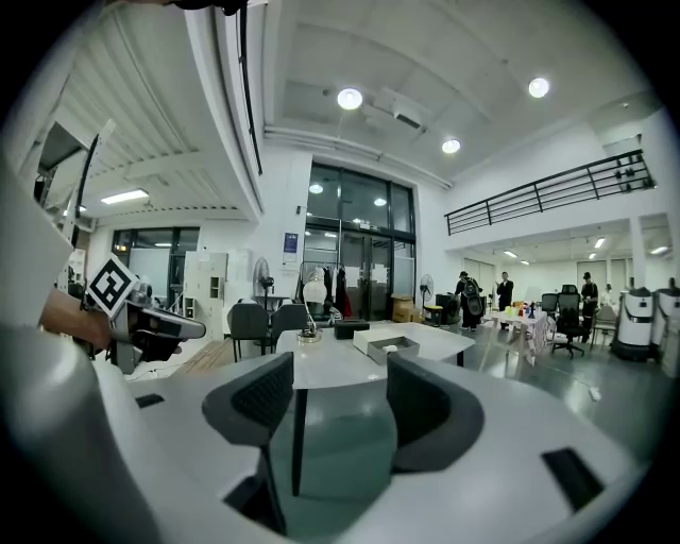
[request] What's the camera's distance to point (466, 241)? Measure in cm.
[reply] 410 cm
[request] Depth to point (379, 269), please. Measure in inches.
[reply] 174 in
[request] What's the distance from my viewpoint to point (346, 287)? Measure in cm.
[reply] 412 cm
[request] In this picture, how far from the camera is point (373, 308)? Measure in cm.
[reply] 433 cm
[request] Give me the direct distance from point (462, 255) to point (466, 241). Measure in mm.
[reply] 1312 mm
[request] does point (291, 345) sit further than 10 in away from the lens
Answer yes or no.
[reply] yes
